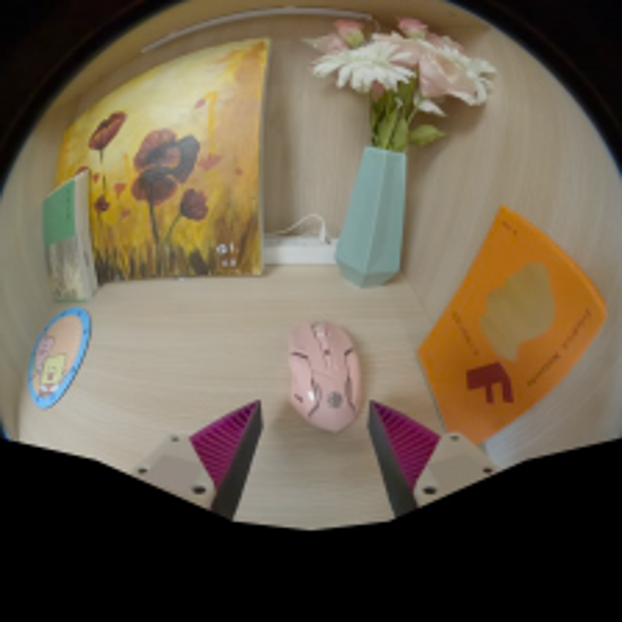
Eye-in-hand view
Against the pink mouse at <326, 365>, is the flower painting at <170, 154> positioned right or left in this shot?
Left

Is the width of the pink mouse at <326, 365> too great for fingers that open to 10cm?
No

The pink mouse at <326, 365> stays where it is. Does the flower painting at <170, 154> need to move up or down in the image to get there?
Down

